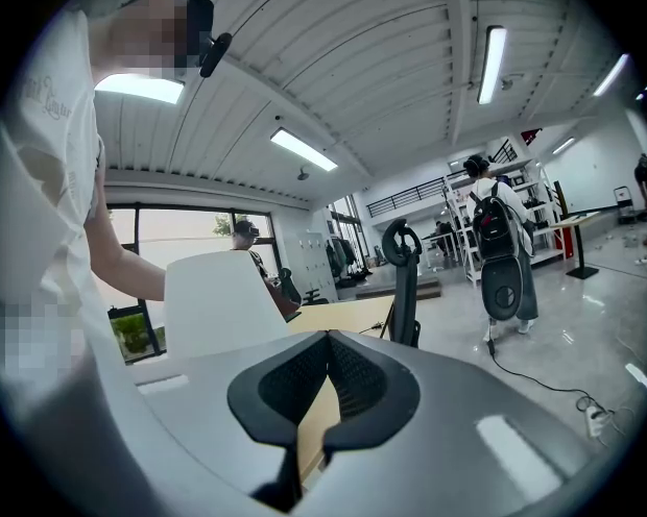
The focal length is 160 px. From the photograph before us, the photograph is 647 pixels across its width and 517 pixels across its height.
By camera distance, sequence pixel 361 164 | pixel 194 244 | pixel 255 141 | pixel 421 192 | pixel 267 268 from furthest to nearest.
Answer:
pixel 421 192, pixel 267 268, pixel 361 164, pixel 194 244, pixel 255 141

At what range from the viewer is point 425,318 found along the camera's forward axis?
1.94 metres

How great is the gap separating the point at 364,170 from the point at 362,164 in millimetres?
136

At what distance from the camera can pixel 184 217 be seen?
215.9 cm

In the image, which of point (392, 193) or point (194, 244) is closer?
point (194, 244)

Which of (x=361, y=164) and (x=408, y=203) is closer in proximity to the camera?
(x=361, y=164)

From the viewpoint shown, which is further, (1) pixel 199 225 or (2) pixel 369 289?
(2) pixel 369 289

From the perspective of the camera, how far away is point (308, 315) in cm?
106.0

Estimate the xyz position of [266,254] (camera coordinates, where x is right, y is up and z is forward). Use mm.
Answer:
(-1256, 78, 3387)

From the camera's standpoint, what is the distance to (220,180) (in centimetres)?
236.9

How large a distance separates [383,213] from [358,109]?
3.60 meters

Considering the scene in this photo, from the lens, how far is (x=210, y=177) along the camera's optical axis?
7.174 ft

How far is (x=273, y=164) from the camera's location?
241.7 centimetres

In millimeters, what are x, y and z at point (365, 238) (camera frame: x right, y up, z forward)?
(1424, 686, 5181)

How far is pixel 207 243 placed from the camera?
2442 millimetres

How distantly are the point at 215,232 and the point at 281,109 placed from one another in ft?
7.53

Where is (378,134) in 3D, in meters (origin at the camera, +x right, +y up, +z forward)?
(0.912, 2.084, 2.157)

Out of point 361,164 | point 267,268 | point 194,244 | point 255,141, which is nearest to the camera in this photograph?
point 255,141

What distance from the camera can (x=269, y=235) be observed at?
3.57 m

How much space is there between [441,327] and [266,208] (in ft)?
12.64

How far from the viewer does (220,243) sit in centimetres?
264.7

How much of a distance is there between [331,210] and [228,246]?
3.41m

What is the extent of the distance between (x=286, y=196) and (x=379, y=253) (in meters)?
3.44
